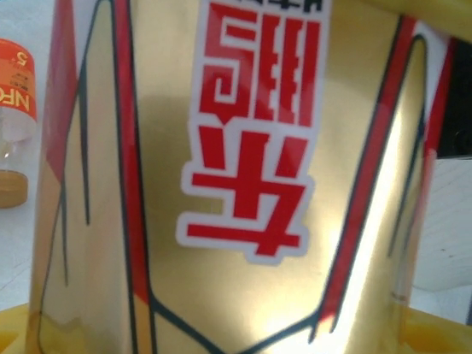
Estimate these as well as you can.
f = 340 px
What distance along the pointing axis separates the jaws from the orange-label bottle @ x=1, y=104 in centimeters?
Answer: 21.1
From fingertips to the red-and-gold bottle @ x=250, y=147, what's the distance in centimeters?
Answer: 5.8
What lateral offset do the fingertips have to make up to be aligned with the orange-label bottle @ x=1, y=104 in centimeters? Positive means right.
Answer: -16.2
